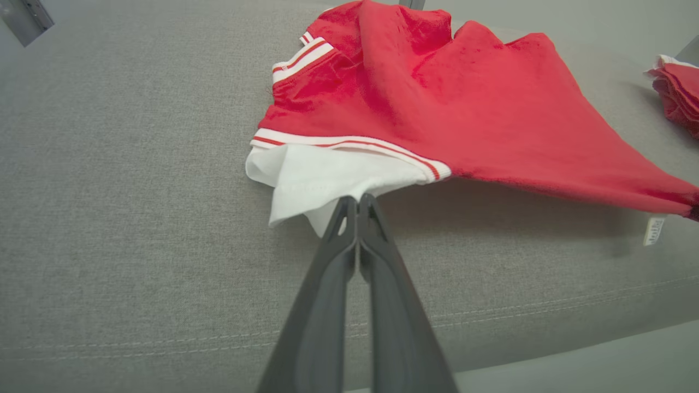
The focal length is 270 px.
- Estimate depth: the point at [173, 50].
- about 0.292m
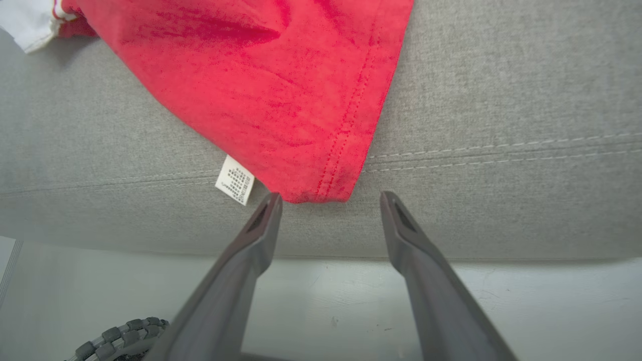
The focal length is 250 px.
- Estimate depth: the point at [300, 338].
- about 0.322m
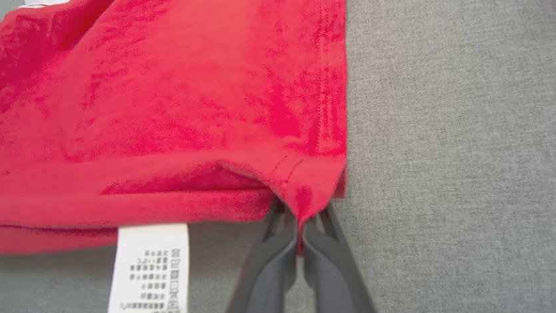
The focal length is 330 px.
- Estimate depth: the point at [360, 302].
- about 0.063m
